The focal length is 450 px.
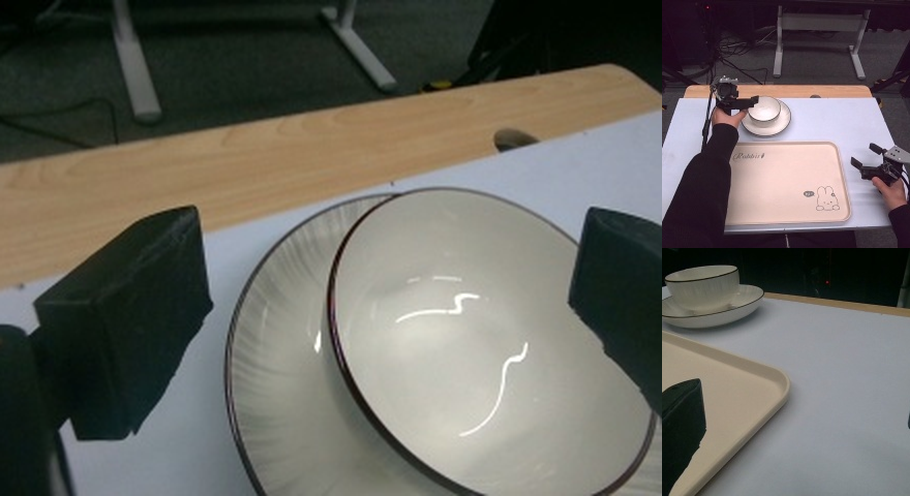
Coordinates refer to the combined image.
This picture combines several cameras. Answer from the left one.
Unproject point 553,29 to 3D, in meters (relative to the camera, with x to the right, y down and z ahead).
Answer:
(0.578, -0.567, 1.123)

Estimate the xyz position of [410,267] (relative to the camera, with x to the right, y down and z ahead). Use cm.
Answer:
(3.6, 0.9, 20.2)

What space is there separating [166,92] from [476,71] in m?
0.938

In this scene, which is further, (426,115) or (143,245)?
(426,115)

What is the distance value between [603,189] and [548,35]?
1056 millimetres

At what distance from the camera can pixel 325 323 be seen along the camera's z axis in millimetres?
136

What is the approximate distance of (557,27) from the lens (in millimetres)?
1108

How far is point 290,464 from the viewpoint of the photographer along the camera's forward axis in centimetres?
16.2

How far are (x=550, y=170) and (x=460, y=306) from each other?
16.9 centimetres

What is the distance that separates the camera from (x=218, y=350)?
0.661 ft

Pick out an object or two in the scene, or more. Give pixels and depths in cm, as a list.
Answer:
- wooden strip (233, 155): 30.5 cm
- bowl (481, 350): 21.1 cm

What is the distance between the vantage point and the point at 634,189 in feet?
1.071

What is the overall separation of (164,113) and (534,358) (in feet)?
4.344

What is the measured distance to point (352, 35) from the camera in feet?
5.481

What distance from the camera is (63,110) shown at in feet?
4.154

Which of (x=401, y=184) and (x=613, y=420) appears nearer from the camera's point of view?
(x=613, y=420)

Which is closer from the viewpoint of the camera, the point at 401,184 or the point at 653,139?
the point at 401,184

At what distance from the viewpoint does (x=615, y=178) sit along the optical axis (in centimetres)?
33.1
